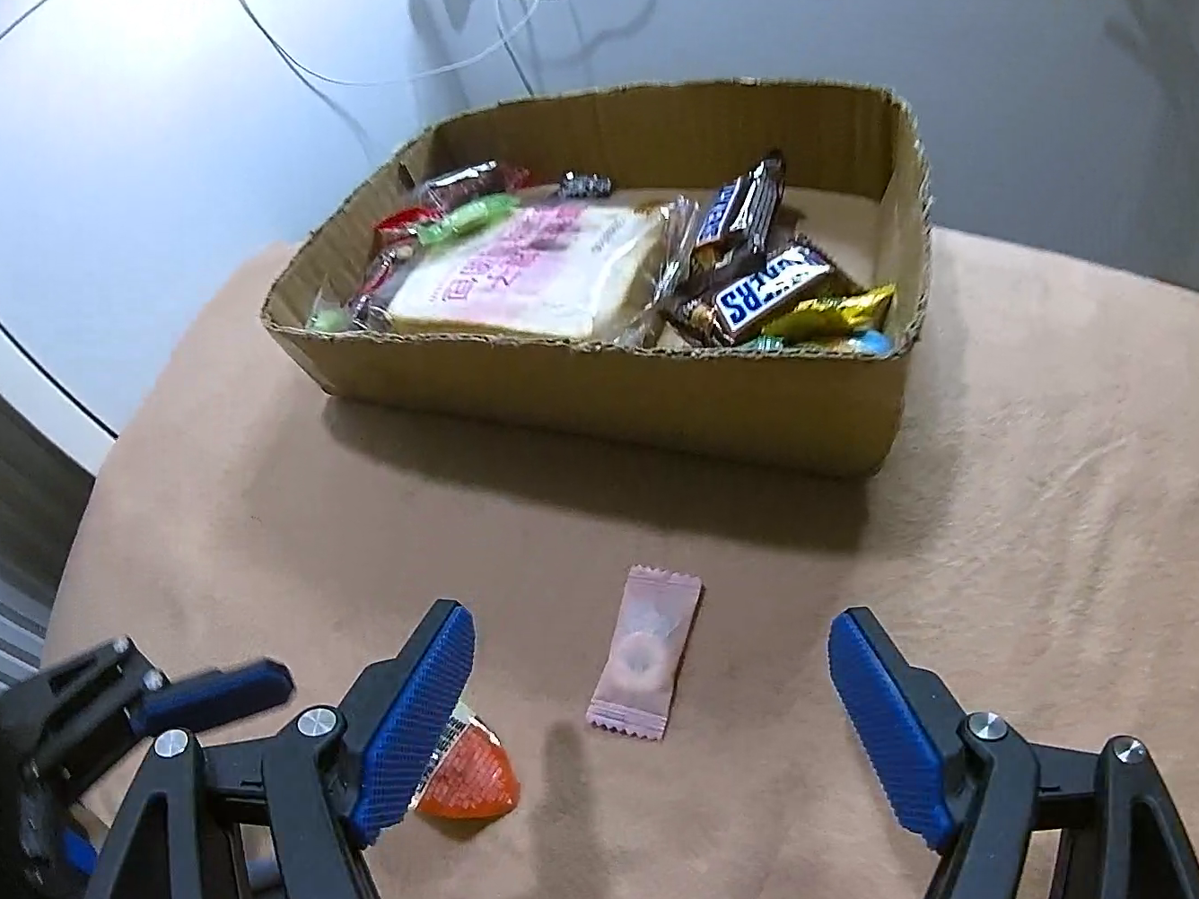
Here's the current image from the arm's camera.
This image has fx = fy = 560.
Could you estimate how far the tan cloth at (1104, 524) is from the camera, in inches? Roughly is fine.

Maybe 5 inches.

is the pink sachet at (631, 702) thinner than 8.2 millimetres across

No.

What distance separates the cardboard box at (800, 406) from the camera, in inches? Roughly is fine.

The cardboard box at (800, 406) sits about 5 inches away.

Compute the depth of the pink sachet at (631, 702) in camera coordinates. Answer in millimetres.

About 145 millimetres from the camera.

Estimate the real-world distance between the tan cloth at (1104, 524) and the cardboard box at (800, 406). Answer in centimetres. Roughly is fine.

It's about 12 centimetres.

